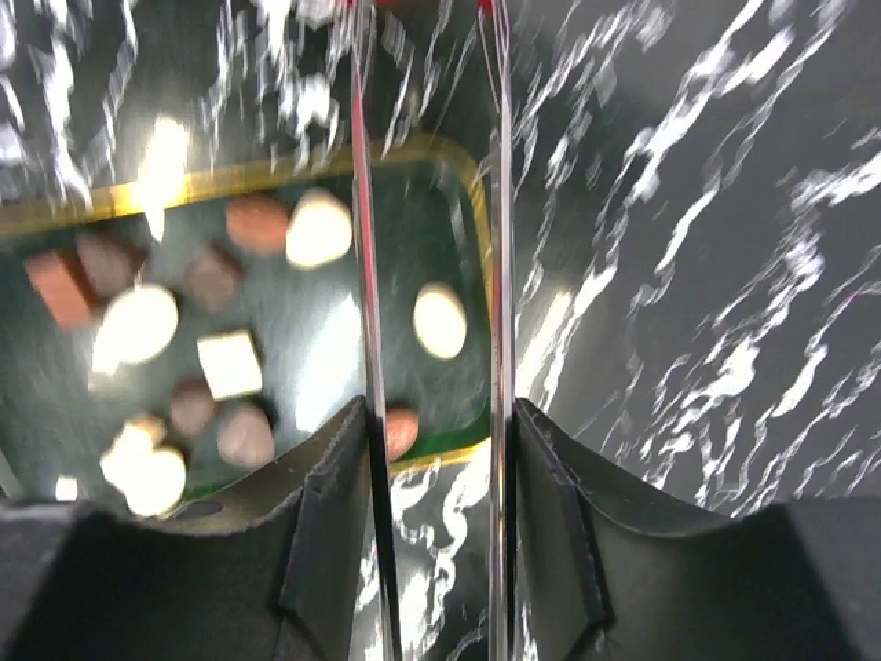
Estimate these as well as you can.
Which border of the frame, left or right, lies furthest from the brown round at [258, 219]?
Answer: right
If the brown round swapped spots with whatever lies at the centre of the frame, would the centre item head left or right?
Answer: left
